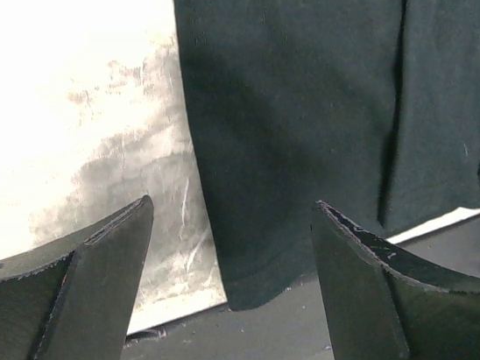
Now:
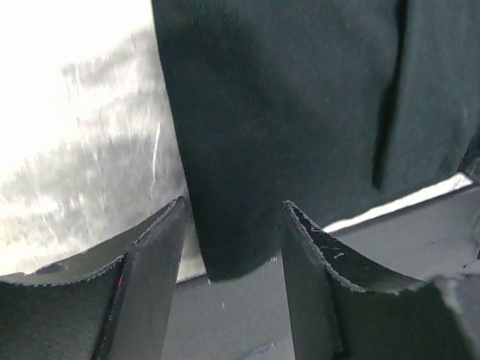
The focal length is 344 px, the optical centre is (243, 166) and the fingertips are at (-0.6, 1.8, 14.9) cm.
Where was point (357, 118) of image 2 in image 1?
[361, 164]
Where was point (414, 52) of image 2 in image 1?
[411, 105]
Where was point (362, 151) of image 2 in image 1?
[366, 192]
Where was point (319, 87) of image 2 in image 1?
[325, 140]
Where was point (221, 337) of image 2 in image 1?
out of view
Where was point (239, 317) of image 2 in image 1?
[257, 341]
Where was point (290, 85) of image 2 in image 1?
[299, 141]
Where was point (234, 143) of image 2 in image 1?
[251, 190]
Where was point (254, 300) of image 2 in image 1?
[270, 326]
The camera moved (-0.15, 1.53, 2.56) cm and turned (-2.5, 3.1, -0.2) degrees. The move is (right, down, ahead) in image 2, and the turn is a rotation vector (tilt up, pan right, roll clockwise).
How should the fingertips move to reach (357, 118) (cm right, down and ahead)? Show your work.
Match in image 1: (361, 164)
Lens distortion: small
Without the rotation = (361, 164) rotated by (2.5, -3.1, 0.2) degrees = (341, 150)
Shift in y = 150 - 118 = 32 px
Pixels from centre = 150 - 166 = -16 px
Depth = (focal length * move down - pixels from centre * move ahead) / shift = (344 * 1.53 - (-16) * 2.56) / 32 = (526.32 - (-40.96)) / 32 = 567.28 / 32 = 17.7 cm
Right of the camera = (x - centre x) * depth / focal length = (357 - 243) * 17.7 / 344 = 5.9 cm
Down from the camera = (y - centre y) * depth / focal length = (118 - 166) * 17.7 / 344 = -2.5 cm
From the fingertips = (right, down, depth) - fingertips = (5.9, -2.5, 17.7) - (-0.6, 1.8, 14.9) = (6.5, -4.3, 2.8) cm
Between the fingers? no
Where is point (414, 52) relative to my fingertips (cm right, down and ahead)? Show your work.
Match in image 1: (411, 105)
Lens distortion: small
Without the rotation = (411, 105) rotated by (2.5, -3.1, 0.2) degrees = (390, 92)
Shift in y = 92 - 52 = 40 px
Pixels from centre = 92 - 166 = -74 px
Depth = (focal length * move down - pixels from centre * move ahead) / shift = (344 * 1.53 - (-74) * 2.56) / 40 = (526.32 - (-189.44)) / 40 = 715.76 / 40 = 17.9 cm
Right of the camera = (x - centre x) * depth / focal length = (414 - 243) * 17.9 / 344 = 8.9 cm
Down from the camera = (y - centre y) * depth / focal length = (52 - 166) * 17.9 / 344 = -5.9 cm
From the fingertips = (right, down, depth) - fingertips = (8.9, -5.9, 17.9) - (-0.6, 1.8, 14.9) = (9.5, -7.7, 3.0) cm
Between the fingers? no
